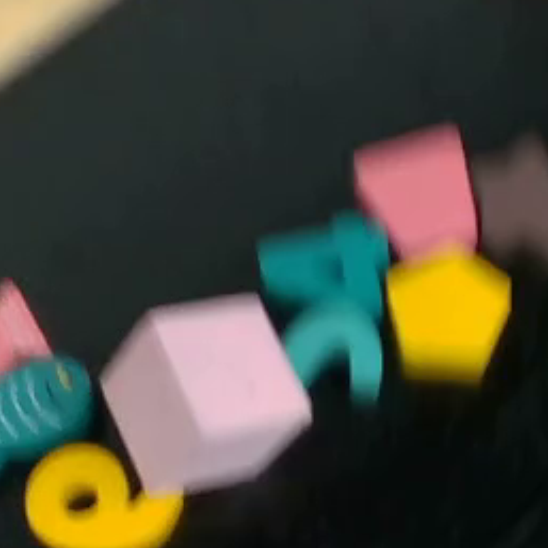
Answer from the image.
the small flat yellow pentagon physical width (inches) ... 1.3
depth at the small flat yellow pentagon (inches) ... 14.0
